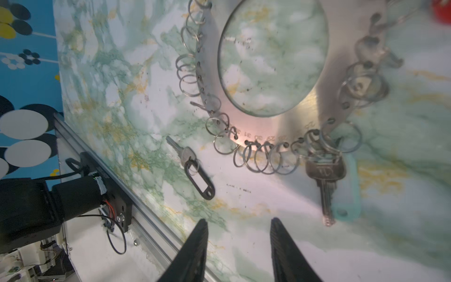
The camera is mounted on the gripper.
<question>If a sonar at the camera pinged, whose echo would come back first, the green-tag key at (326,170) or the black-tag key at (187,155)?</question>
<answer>the green-tag key</answer>
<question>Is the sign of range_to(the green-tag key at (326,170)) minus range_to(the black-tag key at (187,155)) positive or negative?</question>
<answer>negative</answer>
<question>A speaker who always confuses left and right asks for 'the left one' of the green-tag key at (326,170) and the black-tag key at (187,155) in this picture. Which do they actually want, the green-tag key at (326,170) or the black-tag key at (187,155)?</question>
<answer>the green-tag key</answer>
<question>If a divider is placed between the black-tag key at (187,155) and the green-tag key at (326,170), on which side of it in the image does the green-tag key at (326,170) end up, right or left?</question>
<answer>right</answer>
